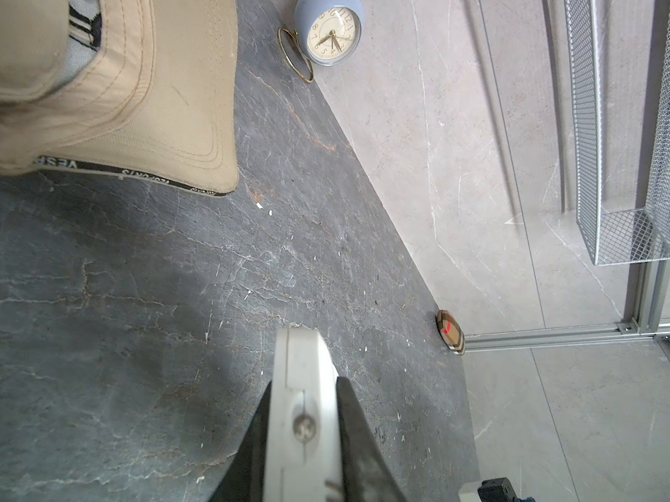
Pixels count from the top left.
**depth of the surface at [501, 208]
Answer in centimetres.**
approx. 58.6 cm

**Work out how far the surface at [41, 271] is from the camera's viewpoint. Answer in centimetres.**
approx. 10.9 cm

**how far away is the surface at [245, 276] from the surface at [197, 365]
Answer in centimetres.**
approx. 6.8 cm

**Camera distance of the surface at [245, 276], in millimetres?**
approx. 211 mm

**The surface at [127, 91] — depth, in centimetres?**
approx. 13.6 cm

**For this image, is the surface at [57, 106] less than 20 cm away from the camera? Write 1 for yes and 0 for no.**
1

